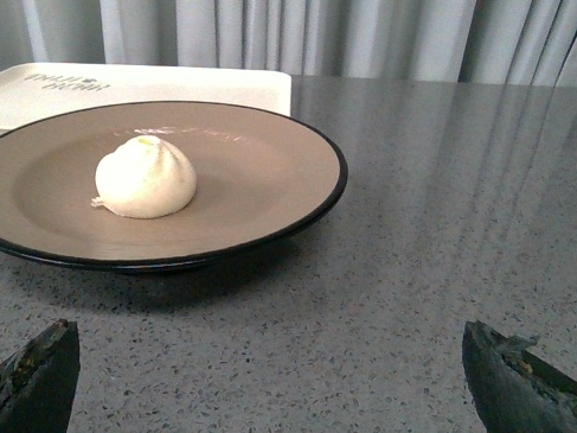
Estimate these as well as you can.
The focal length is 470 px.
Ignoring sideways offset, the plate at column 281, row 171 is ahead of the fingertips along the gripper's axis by twenty centimetres.
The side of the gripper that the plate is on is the right.
